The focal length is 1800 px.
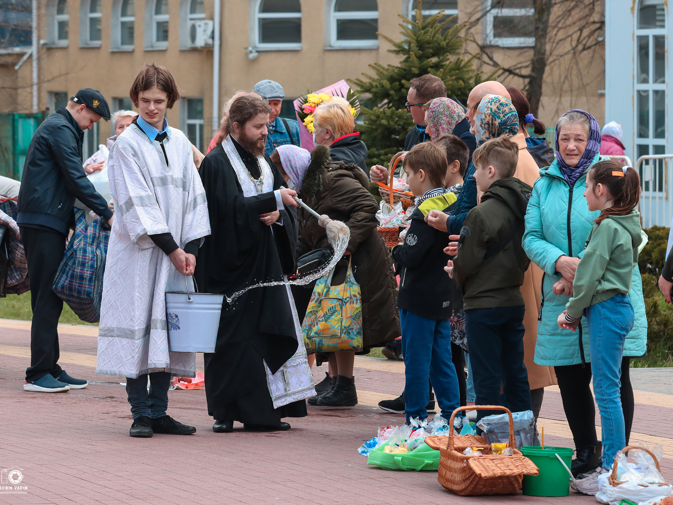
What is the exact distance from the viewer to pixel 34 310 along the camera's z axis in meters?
14.5

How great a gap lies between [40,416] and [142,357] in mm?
1753

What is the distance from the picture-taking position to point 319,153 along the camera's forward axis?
41.7ft

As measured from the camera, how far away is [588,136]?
966 cm

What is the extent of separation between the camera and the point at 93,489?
872cm

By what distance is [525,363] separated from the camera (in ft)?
34.5

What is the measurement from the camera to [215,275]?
38.5ft

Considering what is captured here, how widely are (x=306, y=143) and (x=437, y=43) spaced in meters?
7.20

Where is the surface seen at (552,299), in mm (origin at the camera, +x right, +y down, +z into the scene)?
(1143, 248, 9557)

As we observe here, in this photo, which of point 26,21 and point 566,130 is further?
point 26,21

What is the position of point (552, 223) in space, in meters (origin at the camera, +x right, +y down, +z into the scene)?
(1.14, -0.15, 9.49)

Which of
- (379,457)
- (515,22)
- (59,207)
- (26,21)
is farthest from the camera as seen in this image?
(26,21)

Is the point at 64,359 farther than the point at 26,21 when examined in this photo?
No

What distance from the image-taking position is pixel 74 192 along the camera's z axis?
1426 centimetres

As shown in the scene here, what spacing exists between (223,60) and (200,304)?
142 ft

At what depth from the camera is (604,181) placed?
29.6 feet

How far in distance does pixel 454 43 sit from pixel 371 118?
151cm

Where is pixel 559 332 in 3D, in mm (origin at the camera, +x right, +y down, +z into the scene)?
(1169, 418, 9472)

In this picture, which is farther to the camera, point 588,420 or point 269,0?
point 269,0

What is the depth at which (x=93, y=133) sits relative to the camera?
59356 mm

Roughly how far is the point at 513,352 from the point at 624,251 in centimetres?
120

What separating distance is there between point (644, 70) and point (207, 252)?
21.4 meters

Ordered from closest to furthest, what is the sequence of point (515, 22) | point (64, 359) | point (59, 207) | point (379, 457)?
point (379, 457) < point (59, 207) < point (64, 359) < point (515, 22)
